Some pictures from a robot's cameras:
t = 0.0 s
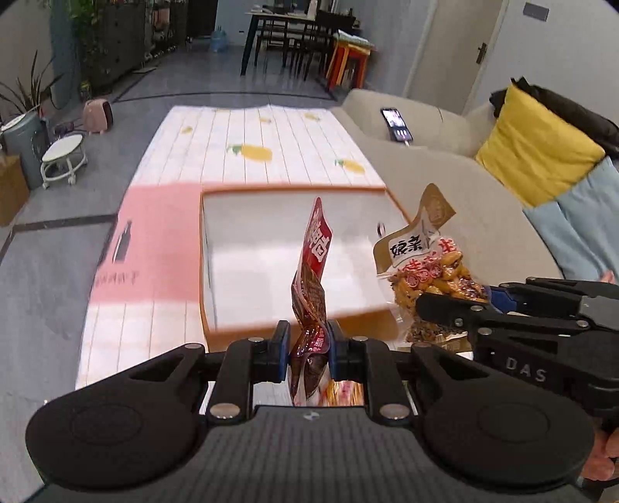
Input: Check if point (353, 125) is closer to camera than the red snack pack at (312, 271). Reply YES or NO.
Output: NO
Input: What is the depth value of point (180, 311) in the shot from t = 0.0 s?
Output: About 0.37m from the camera.
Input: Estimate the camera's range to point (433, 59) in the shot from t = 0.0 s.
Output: 1.98m from the camera.
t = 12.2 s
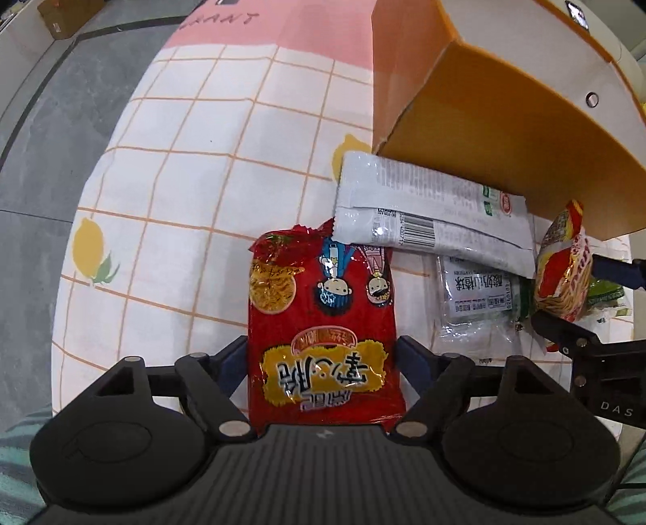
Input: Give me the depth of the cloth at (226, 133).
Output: Depth: 0.18m.
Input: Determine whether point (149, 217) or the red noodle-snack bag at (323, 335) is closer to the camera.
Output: the red noodle-snack bag at (323, 335)
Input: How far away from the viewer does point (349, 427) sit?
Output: 0.06m or so.
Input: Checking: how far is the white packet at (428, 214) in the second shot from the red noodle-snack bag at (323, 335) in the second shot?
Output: Roughly 0.09m.
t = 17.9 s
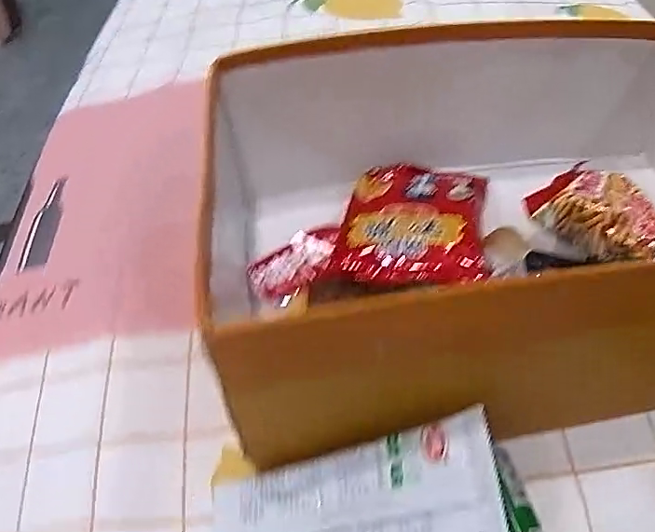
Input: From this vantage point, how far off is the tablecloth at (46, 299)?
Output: It's about 0.44m away.
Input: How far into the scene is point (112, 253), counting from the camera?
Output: Looks like 0.46m.
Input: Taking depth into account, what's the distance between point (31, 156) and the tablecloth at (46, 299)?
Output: They're about 1.03m apart.
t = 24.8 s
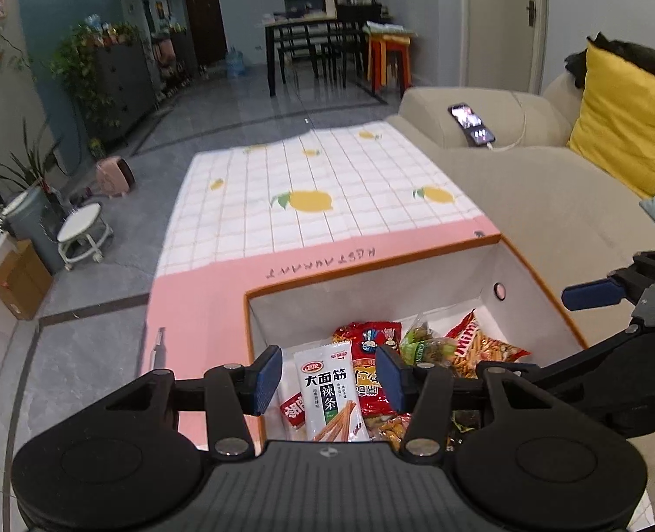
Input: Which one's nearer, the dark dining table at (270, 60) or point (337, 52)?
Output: The dark dining table at (270, 60) is the nearer one.
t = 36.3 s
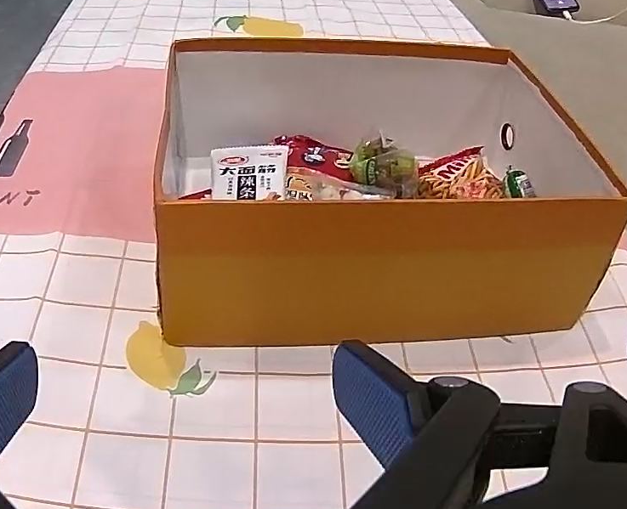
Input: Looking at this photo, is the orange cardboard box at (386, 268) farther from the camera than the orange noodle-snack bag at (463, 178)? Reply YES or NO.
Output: NO
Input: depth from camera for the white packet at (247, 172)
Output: Maybe 0.48m.
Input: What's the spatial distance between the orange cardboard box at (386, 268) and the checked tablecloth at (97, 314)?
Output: Best guess: 0.19m.
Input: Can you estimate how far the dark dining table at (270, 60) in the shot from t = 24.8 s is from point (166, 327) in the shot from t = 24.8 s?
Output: It comes to 3.02m.
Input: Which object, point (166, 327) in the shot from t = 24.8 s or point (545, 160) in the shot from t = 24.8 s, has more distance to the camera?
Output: Point (545, 160) in the shot from t = 24.8 s is further.
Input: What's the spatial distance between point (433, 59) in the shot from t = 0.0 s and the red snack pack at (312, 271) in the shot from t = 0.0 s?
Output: I'd say 2.80m.
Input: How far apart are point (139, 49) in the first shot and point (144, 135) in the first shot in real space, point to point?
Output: About 2.30m apart.
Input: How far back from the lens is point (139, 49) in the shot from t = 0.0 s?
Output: The depth is 2.36m.
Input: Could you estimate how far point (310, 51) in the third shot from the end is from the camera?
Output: Maybe 0.40m.
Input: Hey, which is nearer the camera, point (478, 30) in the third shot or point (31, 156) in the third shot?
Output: Point (478, 30) in the third shot, it seems.
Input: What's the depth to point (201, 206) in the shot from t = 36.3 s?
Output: Roughly 0.32m from the viewpoint.
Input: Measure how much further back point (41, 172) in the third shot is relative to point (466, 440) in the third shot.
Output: About 0.27m further away.
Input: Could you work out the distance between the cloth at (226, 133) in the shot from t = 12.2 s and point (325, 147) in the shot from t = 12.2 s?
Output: ~0.07m
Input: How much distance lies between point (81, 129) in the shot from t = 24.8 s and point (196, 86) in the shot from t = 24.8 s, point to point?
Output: Roughly 2.36m.
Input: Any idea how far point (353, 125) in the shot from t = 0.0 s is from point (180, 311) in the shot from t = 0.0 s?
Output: It comes to 0.88m.
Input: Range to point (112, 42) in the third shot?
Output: About 0.71m.
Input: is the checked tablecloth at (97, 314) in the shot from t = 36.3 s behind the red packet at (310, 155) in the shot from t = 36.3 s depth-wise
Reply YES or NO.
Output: NO
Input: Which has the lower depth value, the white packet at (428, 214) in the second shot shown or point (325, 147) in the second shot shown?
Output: The nearer one is the white packet at (428, 214) in the second shot shown.
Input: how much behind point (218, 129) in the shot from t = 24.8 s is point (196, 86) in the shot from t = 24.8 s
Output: Point (196, 86) in the shot from t = 24.8 s is farther by 1.61m.
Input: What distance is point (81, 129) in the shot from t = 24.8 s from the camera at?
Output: Somewhere near 1.95m.
